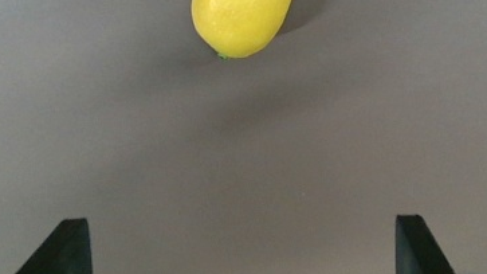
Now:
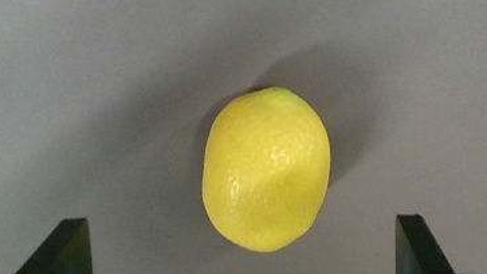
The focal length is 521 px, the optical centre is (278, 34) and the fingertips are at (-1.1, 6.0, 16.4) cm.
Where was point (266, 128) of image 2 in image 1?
out of view
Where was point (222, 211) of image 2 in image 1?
[201, 11]
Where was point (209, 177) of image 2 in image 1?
out of view
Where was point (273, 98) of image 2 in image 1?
out of view
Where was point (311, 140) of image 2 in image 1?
out of view
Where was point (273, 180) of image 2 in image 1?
out of view
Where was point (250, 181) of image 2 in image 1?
out of view
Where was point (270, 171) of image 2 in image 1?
out of view
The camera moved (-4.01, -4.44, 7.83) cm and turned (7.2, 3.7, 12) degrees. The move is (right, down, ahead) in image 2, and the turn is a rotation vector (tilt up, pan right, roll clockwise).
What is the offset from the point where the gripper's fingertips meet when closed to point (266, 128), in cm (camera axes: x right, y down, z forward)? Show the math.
Same point in image 1: out of view, so can't triangulate
Depth by eye: about 24.3 cm
Right of the camera = (x - centre x) * depth / focal length = (266 - 278) * 24.3 / 521 = -0.6 cm
Down from the camera = (y - centre y) * depth / focal length = (128 - 34) * 24.3 / 521 = 4.4 cm
Offset = (right, down, depth) - fingertips = (-0.6, 4.4, 24.3) - (-1.1, 6.0, 16.4) = (0.5, -1.6, 7.9) cm
If I closed now, would that point be between the fingertips? no
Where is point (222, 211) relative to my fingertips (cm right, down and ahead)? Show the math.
Same point in image 1: (201, 11)
Lens distortion: small
With the camera's turn undone = (201, 11) rotated by (-7.2, -3.7, -12) degrees = (170, 97)
Disparity in y = 97 - 211 = -114 px
Pixels from centre = 97 - 34 = 63 px
Depth = (focal length * move down - pixels from centre * move ahead) / disparity = (521 * (-4.44) - 63 * 7.83) / (-114) = (-2313.24 - 493.29) / (-114) = -2806.53 / (-114) = 24.6 cm
Right of the camera = (x - centre x) * depth / focal length = (222 - 278) * 24.6 / 521 = -2.6 cm
Down from the camera = (y - centre y) * depth / focal length = (211 - 34) * 24.6 / 521 = 8.4 cm
Offset = (right, down, depth) - fingertips = (-2.6, 8.4, 24.6) - (-1.1, 6.0, 16.4) = (-1.5, 2.4, 8.2) cm
If I closed now, would that point be between the fingertips? no
